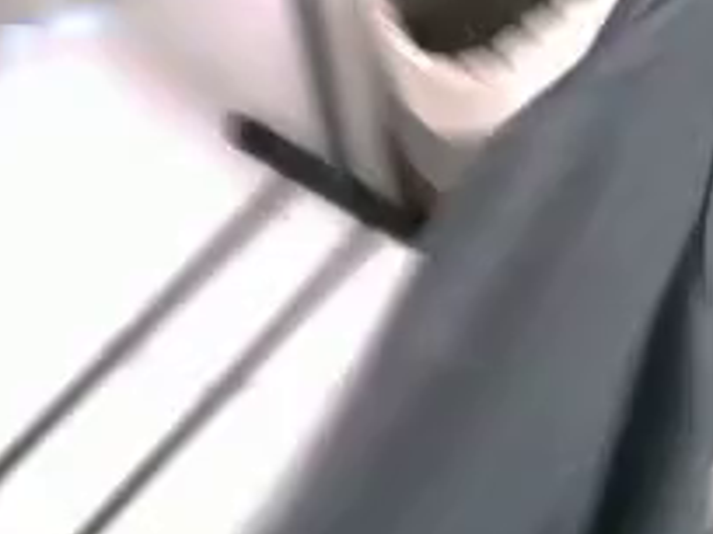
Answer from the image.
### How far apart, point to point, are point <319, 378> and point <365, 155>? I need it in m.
Point <319, 378> and point <365, 155> are 0.31 metres apart.

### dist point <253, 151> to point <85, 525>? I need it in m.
Point <253, 151> and point <85, 525> are 0.53 metres apart.

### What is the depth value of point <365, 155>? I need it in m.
Measured from the camera, point <365, 155> is 1.47 metres away.

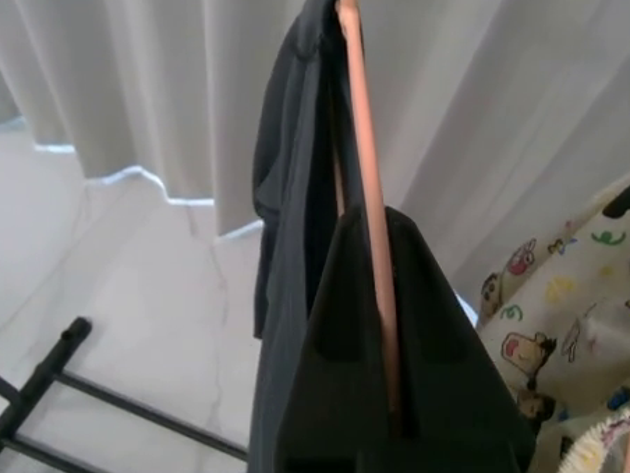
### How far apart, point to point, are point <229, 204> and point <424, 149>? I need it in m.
Point <229, 204> and point <424, 149> are 0.57 metres apart.

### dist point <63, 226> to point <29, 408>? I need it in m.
Point <63, 226> and point <29, 408> are 0.47 metres apart.

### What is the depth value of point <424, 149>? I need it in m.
Measured from the camera, point <424, 149> is 0.82 metres away.

